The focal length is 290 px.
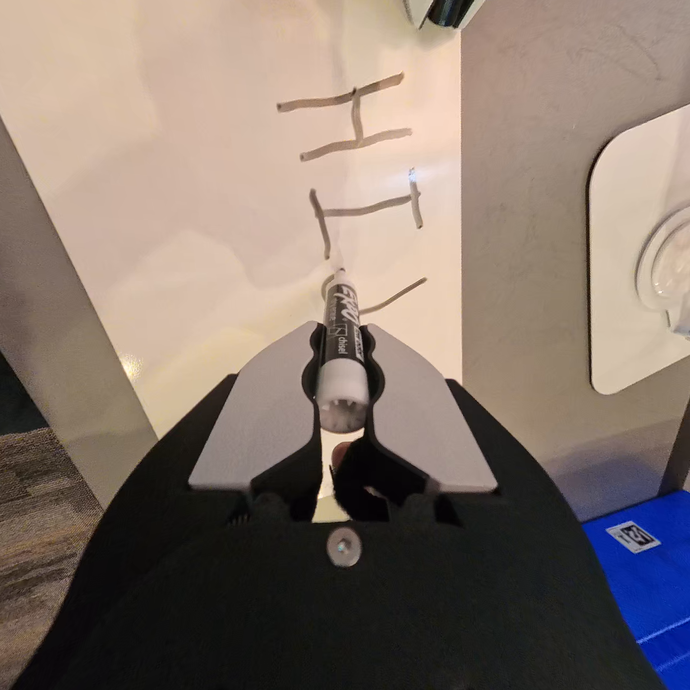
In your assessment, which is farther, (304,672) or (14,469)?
(14,469)

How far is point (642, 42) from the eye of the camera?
0.187 meters

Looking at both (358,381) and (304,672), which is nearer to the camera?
(304,672)

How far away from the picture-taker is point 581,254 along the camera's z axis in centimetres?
23.0

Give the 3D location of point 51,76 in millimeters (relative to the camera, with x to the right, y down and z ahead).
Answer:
(-130, -119, 128)

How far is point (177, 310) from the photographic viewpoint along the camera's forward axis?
17.1 centimetres

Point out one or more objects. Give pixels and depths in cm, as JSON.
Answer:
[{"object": "whiteboard", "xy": [186, 186], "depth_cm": 15.3}, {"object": "grey counter", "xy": [523, 186], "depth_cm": 20.0}]

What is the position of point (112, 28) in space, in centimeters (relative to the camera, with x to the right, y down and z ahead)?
(-10.3, -14.0, 12.8)

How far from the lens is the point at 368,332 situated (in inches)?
4.69

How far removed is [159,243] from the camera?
0.520 ft

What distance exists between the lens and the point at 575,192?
21.1cm

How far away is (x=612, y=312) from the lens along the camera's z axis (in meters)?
0.254

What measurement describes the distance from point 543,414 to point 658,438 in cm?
19.1

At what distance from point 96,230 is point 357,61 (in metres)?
0.163

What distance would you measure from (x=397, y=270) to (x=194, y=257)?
12.5cm

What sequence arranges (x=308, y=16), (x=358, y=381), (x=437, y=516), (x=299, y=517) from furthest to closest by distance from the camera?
1. (x=299, y=517)
2. (x=308, y=16)
3. (x=358, y=381)
4. (x=437, y=516)

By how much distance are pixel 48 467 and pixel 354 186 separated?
51.60 inches

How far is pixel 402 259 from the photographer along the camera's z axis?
0.640ft
